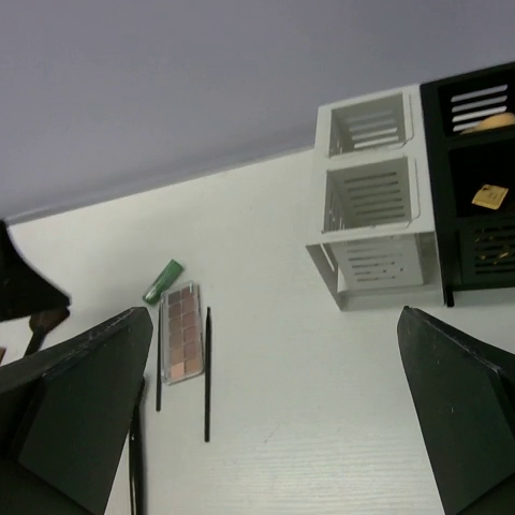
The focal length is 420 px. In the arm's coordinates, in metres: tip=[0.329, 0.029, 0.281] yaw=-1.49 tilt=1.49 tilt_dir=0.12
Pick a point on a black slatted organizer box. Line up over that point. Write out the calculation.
Black slatted organizer box: pixel (508, 181)
Spot straight below the gripper: (397, 460)
Error right in the picture ≈ 0.144 m
Error up in the picture ≈ 0.204 m
Picture right, in the arm's axes = (cos(yaw), sin(yaw)) = (cos(-1.49), sin(-1.49)) = (0.081, -0.997)
Picture up, in the arm's axes = (-sin(yaw), cos(yaw)) = (0.997, 0.081)
Move = error right × picture right + error up × picture up = 0.144 × (0.081, -0.997) + 0.204 × (0.997, 0.081) = (0.215, -0.127) m
Goal = tip + move = (0.329, 0.029) + (0.215, -0.127) = (0.544, -0.098) m
Distance to move = √(0.215² + (-0.127)²) = 0.250 m
Lined up already (within 0.02 m)? 0.250 ≥ 0.02, so no
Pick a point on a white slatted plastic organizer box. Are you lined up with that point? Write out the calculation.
White slatted plastic organizer box: pixel (372, 204)
Spot straight below the gripper: (397, 460)
Error right in the picture ≈ 0.022 m, ignoring height (the point only appears left of the landing spot because of the viewpoint)
Error up in the picture ≈ 0.228 m
Picture right, in the arm's axes = (cos(yaw), sin(yaw)) = (cos(-1.49), sin(-1.49)) = (0.081, -0.997)
Picture up, in the arm's axes = (-sin(yaw), cos(yaw)) = (0.997, 0.081)
Move = error right × picture right + error up × picture up = 0.022 × (0.081, -0.997) + 0.228 × (0.997, 0.081) = (0.229, -0.003) m
Goal = tip + move = (0.329, 0.029) + (0.229, -0.003) = (0.558, 0.026) m
Distance to move = √(0.229² + (-0.003)²) = 0.229 m
Lined up (within 0.02 m)? 0.229 ≥ 0.02, so no
